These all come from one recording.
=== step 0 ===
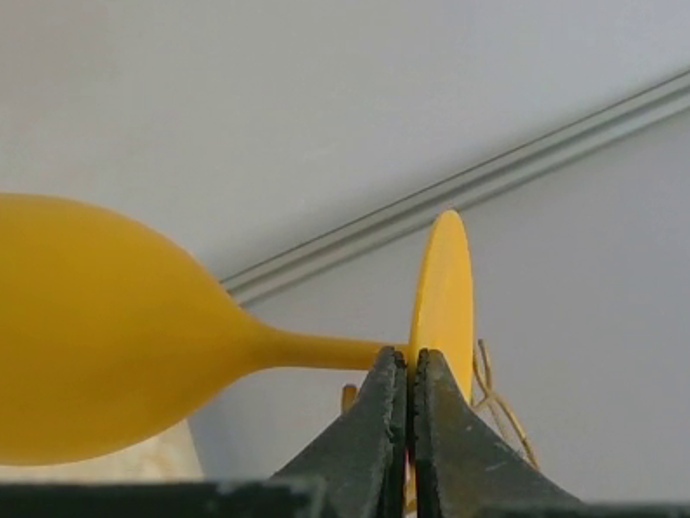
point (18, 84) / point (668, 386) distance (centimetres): 56.1
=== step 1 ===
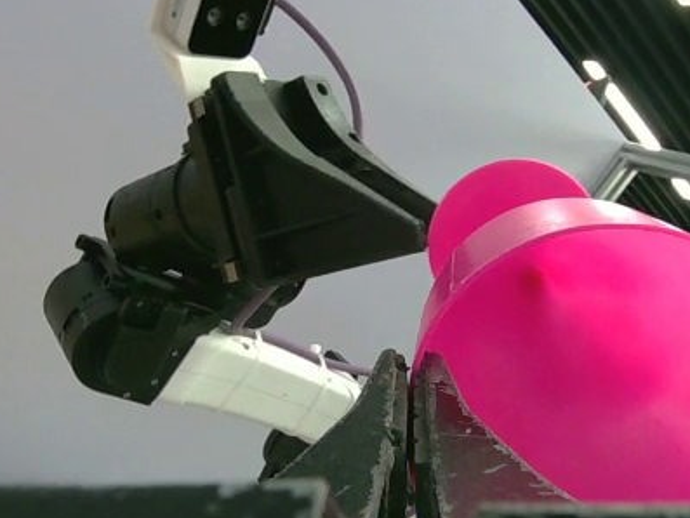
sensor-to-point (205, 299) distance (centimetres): 41.9
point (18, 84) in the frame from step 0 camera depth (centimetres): 36.8
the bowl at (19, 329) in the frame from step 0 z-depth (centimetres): 13.2
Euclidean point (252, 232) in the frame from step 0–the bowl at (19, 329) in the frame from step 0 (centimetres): 54.2
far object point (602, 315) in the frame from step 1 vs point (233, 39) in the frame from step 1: point (233, 39) in the frame from step 1
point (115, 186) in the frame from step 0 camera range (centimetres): 49.8
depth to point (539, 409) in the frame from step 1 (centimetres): 18.1
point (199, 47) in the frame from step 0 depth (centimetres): 38.6
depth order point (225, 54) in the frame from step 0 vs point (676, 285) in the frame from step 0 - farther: point (676, 285) in the frame from step 0
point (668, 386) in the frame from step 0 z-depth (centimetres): 59.9
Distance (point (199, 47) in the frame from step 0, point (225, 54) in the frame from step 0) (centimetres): 1.9
